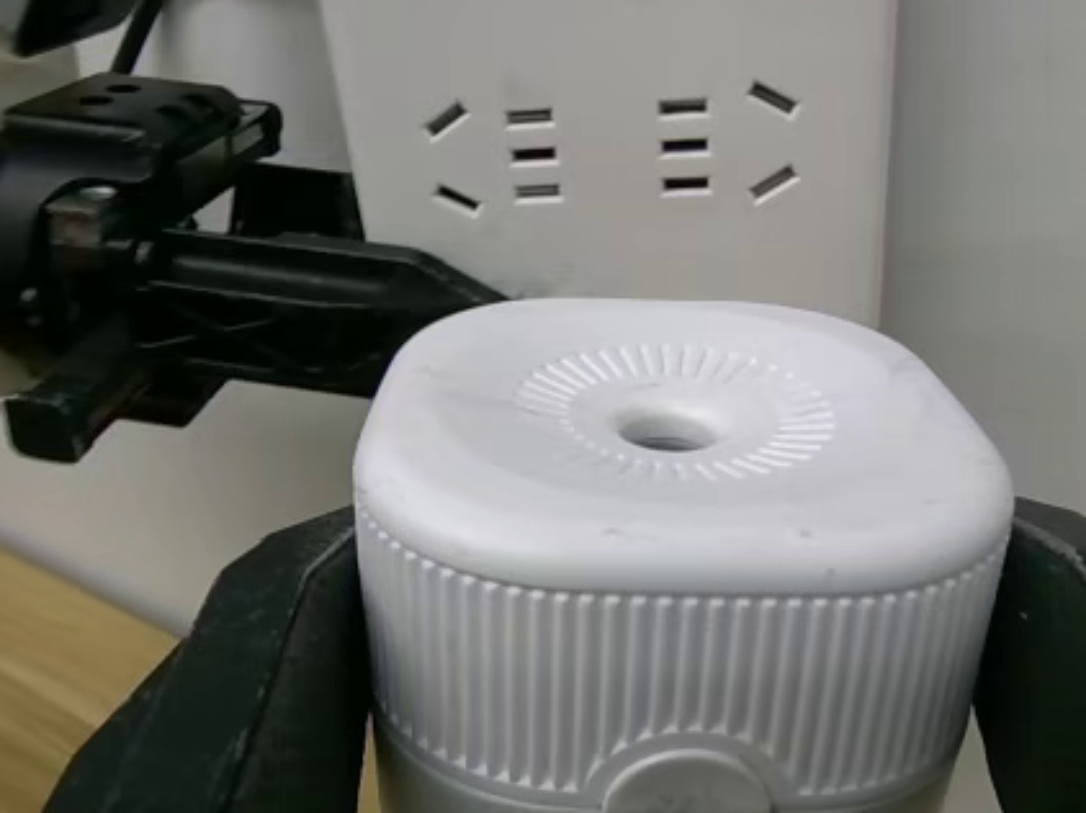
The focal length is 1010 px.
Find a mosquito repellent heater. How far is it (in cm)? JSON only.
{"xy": [685, 611], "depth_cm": 7.1}
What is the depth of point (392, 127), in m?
0.159
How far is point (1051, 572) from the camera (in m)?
0.082
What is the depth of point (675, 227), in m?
0.164
